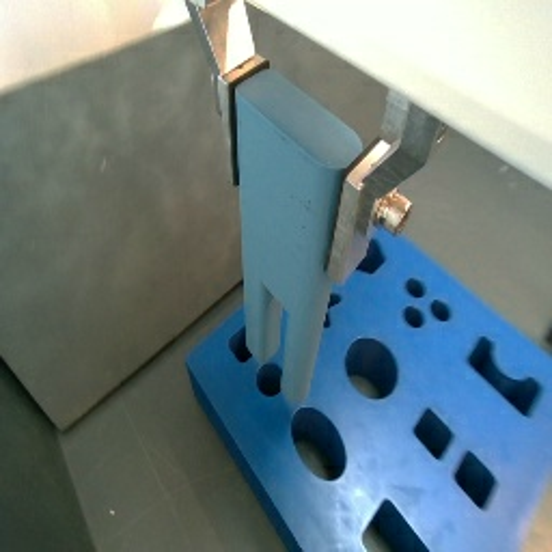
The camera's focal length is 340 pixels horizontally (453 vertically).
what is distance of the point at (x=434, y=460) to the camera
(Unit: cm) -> It's roughly 23.9cm from the lens.
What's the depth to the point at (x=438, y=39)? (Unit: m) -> Maybe 0.067m.
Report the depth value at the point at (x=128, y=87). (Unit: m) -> Somewhere near 0.307m.
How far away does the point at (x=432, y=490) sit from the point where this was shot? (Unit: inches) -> The camera is 9.0in from the point at (x=432, y=490).
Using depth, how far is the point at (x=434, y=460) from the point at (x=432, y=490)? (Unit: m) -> They're about 0.017m apart.
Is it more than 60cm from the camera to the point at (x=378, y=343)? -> no
